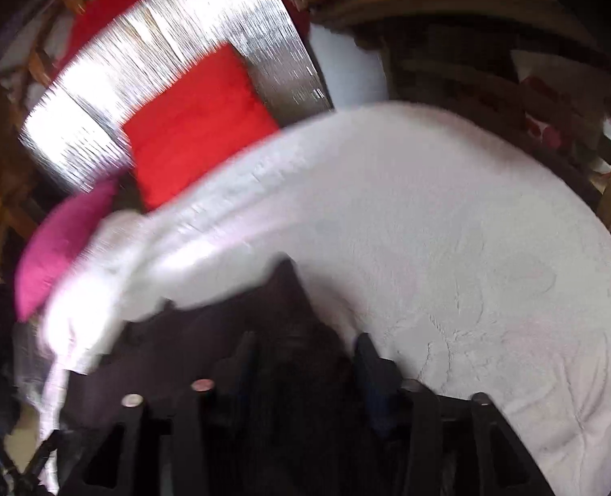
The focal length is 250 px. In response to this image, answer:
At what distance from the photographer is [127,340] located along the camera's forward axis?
232 mm

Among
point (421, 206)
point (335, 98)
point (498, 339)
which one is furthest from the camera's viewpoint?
point (335, 98)

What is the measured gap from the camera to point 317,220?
24.5 centimetres

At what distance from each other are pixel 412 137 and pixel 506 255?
0.209 meters

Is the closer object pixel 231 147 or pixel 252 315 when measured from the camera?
pixel 252 315

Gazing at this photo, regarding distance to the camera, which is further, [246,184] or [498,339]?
[246,184]

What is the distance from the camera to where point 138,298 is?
29.4 cm

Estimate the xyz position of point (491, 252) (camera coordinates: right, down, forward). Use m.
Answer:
(0.144, -0.001, 0.154)

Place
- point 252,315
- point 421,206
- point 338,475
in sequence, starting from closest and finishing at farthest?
point 338,475, point 252,315, point 421,206

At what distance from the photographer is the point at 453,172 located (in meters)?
0.220

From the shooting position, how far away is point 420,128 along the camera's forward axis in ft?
0.965

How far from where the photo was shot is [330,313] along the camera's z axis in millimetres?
175

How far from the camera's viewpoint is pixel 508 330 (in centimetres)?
11.5

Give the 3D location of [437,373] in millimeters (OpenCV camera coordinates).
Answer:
(81, 74, 121)

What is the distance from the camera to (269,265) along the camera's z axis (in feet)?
0.754

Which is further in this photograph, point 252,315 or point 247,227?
point 247,227

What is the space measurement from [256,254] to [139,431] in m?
0.206

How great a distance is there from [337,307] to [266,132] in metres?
0.479

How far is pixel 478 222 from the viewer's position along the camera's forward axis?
174mm

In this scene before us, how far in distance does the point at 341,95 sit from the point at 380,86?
14.8 centimetres

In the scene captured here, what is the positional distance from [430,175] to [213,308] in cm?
24.7

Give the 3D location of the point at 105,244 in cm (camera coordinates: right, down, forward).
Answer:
(-43.7, -2.1, 41.4)
